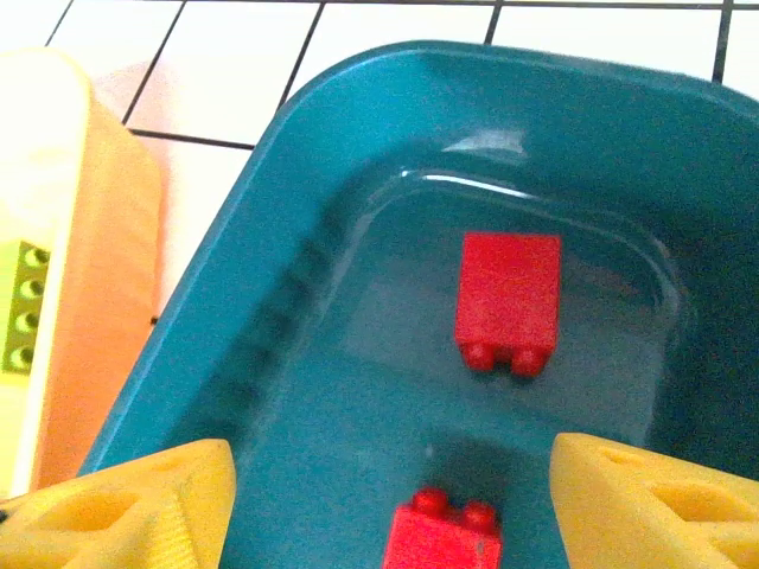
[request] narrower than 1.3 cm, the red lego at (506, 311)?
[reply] no
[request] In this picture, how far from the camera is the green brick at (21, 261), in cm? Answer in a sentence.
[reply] The camera sees the green brick at (21, 261) at a depth of 21.1 cm.
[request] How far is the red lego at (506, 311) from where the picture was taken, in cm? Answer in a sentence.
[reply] From the lens, the red lego at (506, 311) is about 15.2 cm away.
